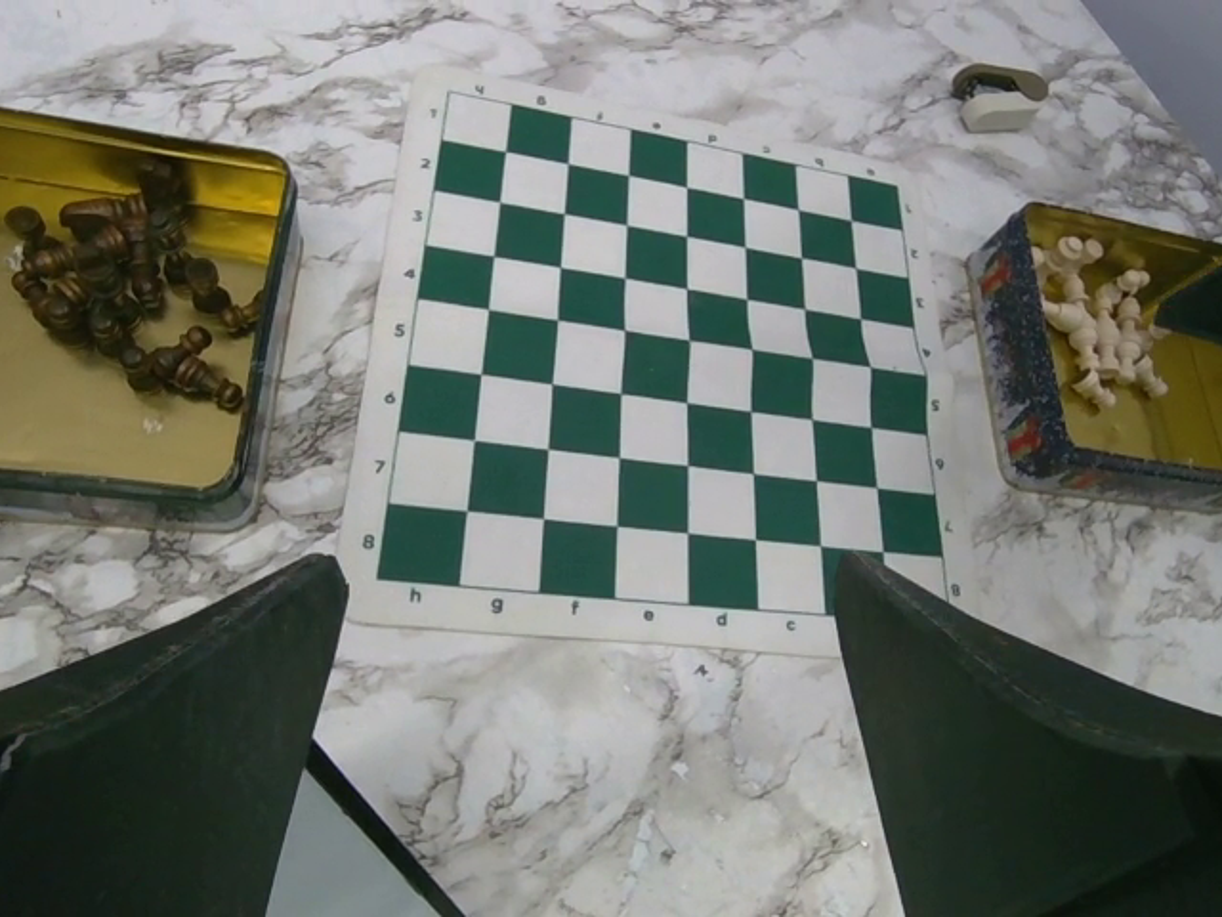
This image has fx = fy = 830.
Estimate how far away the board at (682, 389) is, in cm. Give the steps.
Physical size ≈ 32.3 cm
Opposite edges: (372, 340), (940, 430)
Apparent size = √((940 − 372)² + (430 − 340)²) = 575 px
Distance from the camera = focal length × physical size ÷ apparent size = 830 × 32.3 ÷ 575 = 46.6 cm
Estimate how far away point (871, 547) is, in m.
0.45
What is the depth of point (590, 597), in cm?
39.8
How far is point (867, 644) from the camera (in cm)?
13.0
